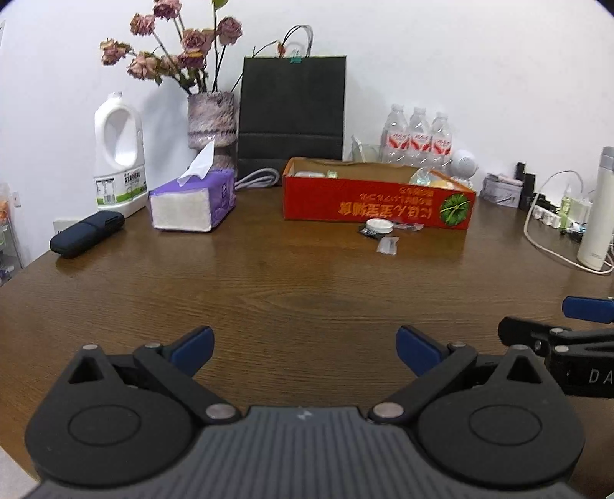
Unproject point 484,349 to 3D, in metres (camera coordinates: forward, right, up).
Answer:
(0.197, 0.150, -0.077)

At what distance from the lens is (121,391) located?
0.187 ft

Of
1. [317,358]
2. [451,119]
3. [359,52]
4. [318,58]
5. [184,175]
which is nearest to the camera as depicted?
[317,358]

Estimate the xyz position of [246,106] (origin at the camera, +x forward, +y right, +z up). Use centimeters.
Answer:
(59.9, -14.0, 35.5)

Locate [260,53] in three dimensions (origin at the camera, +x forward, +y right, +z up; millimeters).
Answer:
(585, -116, 515)

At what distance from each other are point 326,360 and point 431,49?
813mm

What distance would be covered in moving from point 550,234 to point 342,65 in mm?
617

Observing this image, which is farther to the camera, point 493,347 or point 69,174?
point 69,174

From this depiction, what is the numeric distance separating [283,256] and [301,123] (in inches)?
16.33

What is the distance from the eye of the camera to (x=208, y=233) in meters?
0.39

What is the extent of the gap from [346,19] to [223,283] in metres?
0.75

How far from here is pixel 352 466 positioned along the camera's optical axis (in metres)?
0.04

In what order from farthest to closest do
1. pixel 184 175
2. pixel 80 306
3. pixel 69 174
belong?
1. pixel 69 174
2. pixel 184 175
3. pixel 80 306

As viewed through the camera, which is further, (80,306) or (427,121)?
(427,121)

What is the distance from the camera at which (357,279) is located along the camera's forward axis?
0.966 feet

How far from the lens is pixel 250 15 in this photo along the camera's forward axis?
0.57 meters

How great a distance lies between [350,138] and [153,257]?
0.60 metres

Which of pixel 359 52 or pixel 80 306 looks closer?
pixel 80 306

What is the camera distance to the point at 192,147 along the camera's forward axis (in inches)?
25.56

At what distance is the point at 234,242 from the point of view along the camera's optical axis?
367 mm

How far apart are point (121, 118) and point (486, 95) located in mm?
910

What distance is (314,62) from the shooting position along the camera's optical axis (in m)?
0.55

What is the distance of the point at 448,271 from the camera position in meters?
0.32
